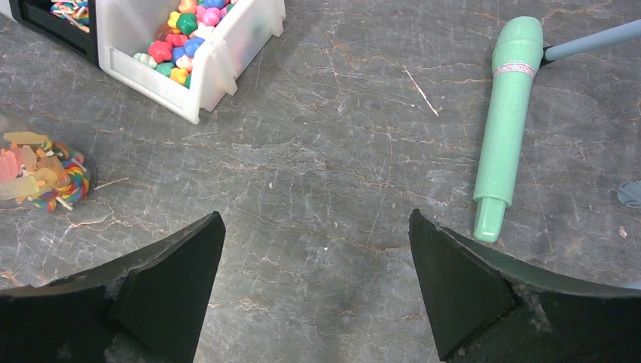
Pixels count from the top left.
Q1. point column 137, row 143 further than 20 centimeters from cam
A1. Yes.

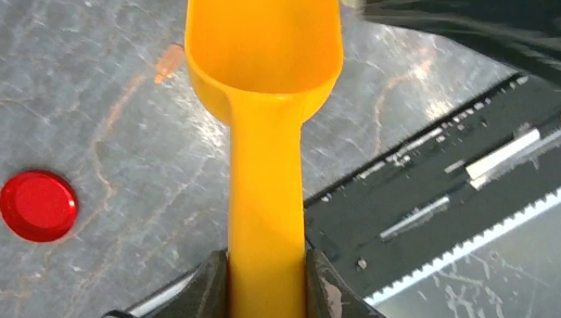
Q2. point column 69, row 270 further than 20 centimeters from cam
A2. Yes.

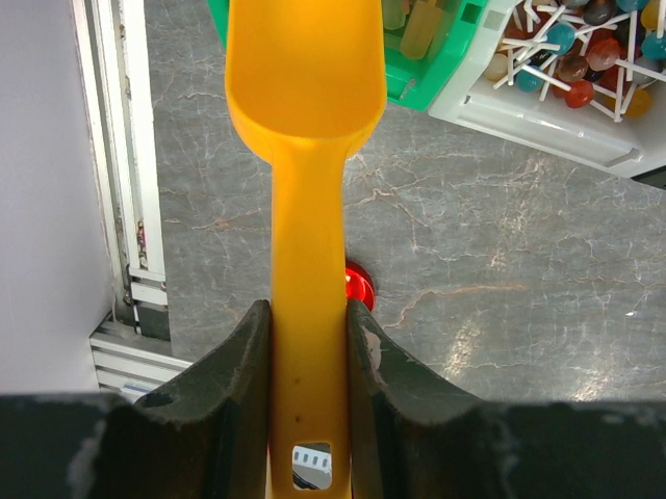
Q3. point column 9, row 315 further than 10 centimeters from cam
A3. Yes.

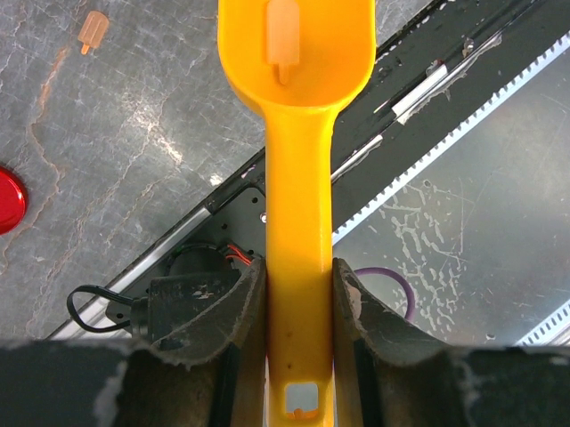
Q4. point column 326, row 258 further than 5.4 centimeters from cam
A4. Yes.

